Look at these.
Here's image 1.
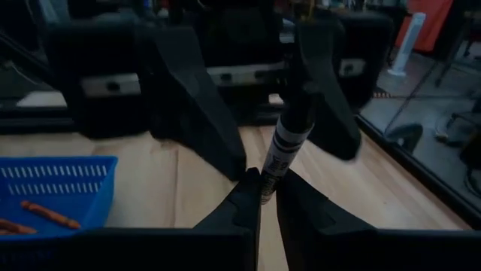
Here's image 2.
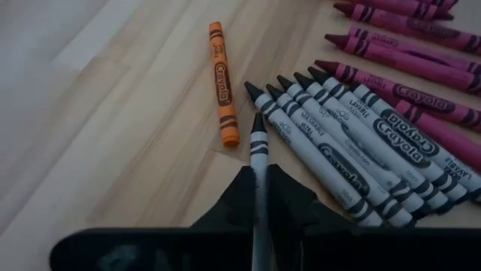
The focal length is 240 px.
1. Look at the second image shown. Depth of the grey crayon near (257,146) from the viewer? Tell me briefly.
The distance between the lens and the grey crayon near (257,146) is 11 centimetres.
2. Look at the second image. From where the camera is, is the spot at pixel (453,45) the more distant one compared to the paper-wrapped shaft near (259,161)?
yes
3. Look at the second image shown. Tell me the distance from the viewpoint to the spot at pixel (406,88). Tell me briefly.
The spot at pixel (406,88) lies at roughly 12 centimetres from the camera.
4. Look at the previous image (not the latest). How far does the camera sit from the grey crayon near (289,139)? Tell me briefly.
From where the picture was taken, the grey crayon near (289,139) is about 7 centimetres away.
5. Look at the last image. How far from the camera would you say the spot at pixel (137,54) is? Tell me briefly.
Seen from the camera, the spot at pixel (137,54) lies at a depth of 14 centimetres.
